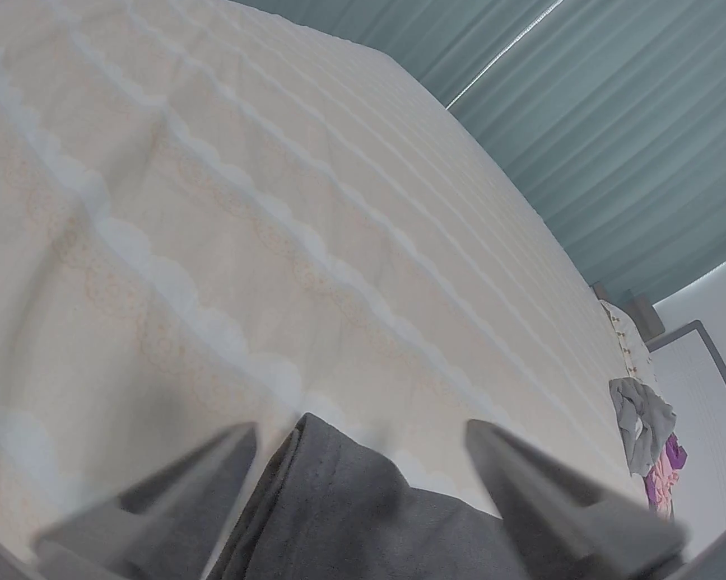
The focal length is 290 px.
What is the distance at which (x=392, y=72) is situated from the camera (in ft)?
2.50

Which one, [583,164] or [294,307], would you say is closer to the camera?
[294,307]

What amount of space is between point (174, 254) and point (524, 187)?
1.60 metres

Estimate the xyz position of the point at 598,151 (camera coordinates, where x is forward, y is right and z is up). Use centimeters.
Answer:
(108.4, 114.8, 67.0)

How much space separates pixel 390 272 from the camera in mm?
208

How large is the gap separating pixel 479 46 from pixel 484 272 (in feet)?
4.43

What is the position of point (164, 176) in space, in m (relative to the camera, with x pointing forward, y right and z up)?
(0.127, -0.103, 0.059)

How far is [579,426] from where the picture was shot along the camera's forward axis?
1.012ft

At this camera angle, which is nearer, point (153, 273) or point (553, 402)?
point (153, 273)

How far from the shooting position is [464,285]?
0.27 meters

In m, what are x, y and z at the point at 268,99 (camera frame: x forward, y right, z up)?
(0.232, -0.088, 0.177)

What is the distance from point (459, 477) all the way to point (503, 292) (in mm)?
242

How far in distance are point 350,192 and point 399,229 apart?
0.05 m

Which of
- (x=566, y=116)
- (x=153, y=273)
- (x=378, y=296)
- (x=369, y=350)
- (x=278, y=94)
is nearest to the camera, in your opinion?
(x=153, y=273)

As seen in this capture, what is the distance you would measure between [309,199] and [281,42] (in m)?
0.36

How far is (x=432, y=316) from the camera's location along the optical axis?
21.5 cm

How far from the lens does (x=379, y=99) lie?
455 mm

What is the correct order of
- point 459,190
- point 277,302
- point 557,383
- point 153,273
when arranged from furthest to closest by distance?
point 459,190, point 557,383, point 277,302, point 153,273

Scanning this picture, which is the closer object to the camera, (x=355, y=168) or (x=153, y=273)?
(x=153, y=273)

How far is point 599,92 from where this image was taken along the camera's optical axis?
930 mm

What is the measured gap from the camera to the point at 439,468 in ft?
0.48

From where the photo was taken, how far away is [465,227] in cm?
36.2

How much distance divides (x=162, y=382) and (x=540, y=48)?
1.64m
